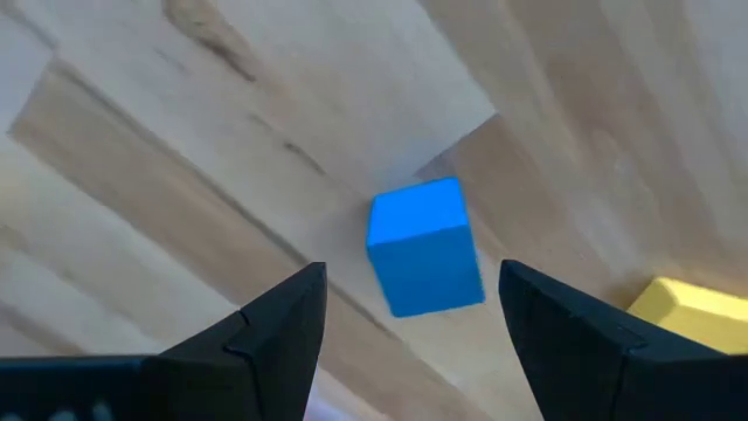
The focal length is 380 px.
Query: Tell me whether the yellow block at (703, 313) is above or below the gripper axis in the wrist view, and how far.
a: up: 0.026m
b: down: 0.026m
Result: b: down: 0.026m
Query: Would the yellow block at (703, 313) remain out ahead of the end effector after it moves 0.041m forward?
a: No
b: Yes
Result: a: No
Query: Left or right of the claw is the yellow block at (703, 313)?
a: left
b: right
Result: b: right
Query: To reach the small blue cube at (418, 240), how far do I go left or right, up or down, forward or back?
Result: right: 0.000m, up: 0.011m, forward: 0.000m
